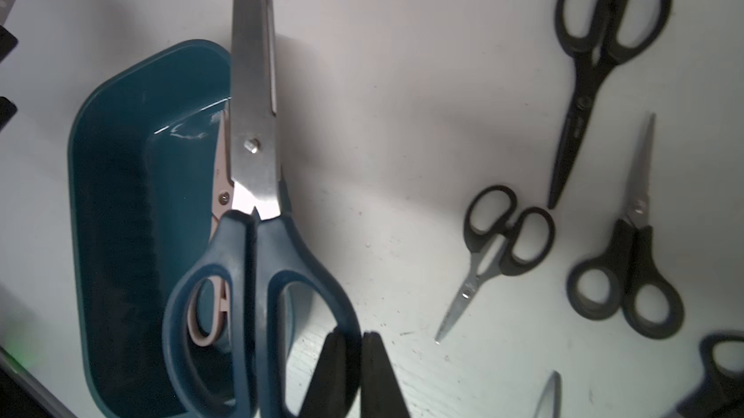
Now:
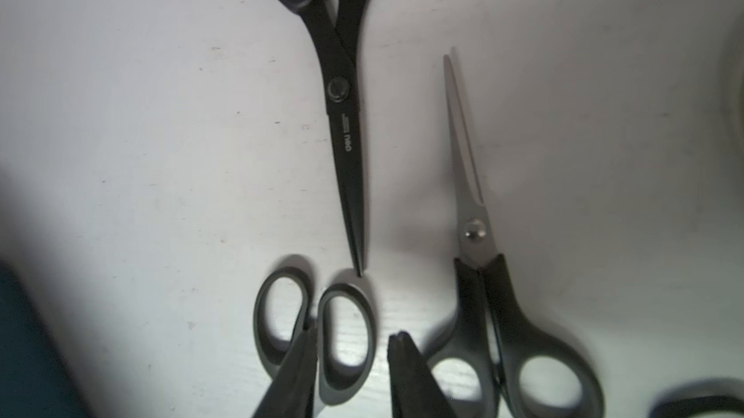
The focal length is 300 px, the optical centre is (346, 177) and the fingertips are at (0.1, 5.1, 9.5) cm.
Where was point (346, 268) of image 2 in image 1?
[542, 202]
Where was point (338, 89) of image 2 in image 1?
[586, 102]
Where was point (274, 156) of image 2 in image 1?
[517, 122]
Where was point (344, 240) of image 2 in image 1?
[547, 185]
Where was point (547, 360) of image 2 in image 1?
[656, 289]
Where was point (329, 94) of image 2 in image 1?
[579, 103]
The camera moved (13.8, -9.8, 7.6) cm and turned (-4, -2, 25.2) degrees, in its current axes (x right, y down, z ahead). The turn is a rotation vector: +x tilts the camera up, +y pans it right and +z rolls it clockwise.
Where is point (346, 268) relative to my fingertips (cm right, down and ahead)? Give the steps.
Same point in image 1: (542, 202)
Lens distortion: small
With the camera's turn undone = (542, 202) rotated by (4, 2, -25.2) degrees = (545, 91)
Parallax in x = 545 - 346 = 199 px
Pixels from centre = 545 - 346 = 199 px
Depth = (focal length * move right - pixels from centre * move ahead) / parallax = (300 * 13.8 - 199 * 7.6) / 199 = (4140 - 1512.4) / 199 = 2627.6 / 199 = 13.2 cm
Right of the camera: about 0.0 cm
Down from the camera: about 3.7 cm
Offset = (right, down, depth) - fingertips = (0.0, 3.7, 13.2) - (0.1, 5.1, 9.5) = (-0.1, -1.4, 3.7) cm
Would the fingertips close on that exact spot? no
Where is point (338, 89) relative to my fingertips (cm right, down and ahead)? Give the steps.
Same point in image 1: (586, 102)
Lens distortion: small
With the camera's turn undone = (586, 102) rotated by (4, 2, -25.2) degrees = (548, -27)
Parallax in x = 548 - 338 = 210 px
Pixels from centre = 548 - 346 = 202 px
Depth = (focal length * move right - pixels from centre * move ahead) / parallax = (300 * 13.8 - 202 * 7.6) / 210 = (4140 - 1535.2) / 210 = 2604.8 / 210 = 12.4 cm
Right of the camera: about -0.3 cm
Down from the camera: about -3.4 cm
Offset = (right, down, depth) - fingertips = (-0.3, -3.4, 12.4) - (0.1, 5.1, 9.5) = (-0.4, -8.5, 2.9) cm
Would the fingertips close on that exact spot? no
